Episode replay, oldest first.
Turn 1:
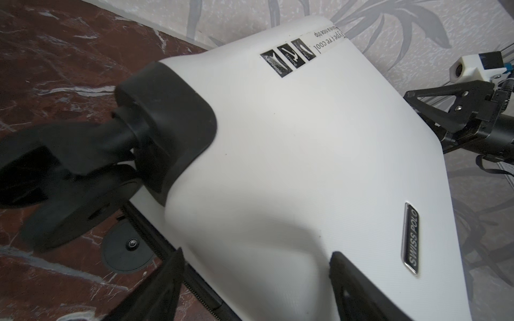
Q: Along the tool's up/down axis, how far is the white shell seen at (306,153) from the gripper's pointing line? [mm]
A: up: 34
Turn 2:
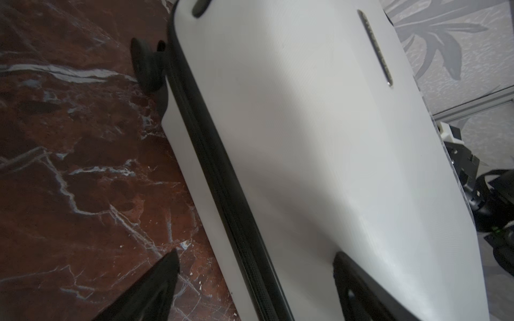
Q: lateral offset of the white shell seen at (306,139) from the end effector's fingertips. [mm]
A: right: 25
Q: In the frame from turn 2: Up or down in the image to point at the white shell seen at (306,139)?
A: up
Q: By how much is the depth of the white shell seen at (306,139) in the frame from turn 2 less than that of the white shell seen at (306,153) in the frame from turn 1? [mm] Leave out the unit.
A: 41
